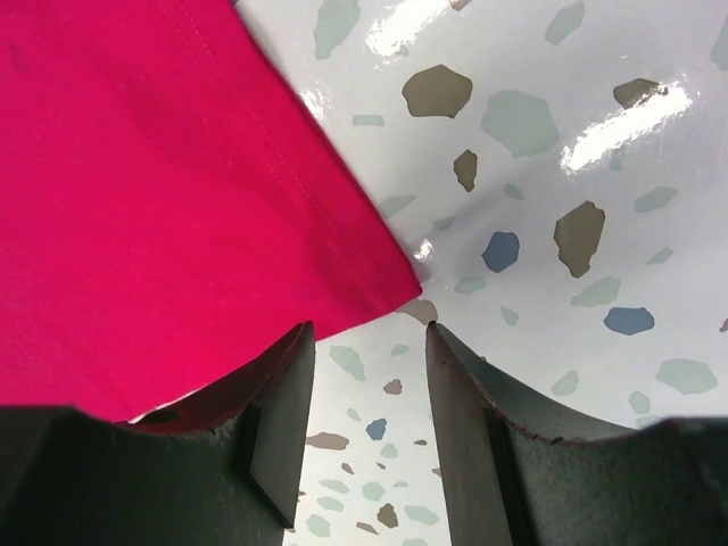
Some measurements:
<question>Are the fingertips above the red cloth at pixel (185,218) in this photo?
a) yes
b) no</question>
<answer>b</answer>
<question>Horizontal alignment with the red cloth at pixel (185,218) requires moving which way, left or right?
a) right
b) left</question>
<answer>b</answer>
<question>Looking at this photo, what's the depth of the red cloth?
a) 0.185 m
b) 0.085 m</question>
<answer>a</answer>
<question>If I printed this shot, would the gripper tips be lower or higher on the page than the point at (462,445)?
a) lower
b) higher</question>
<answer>b</answer>
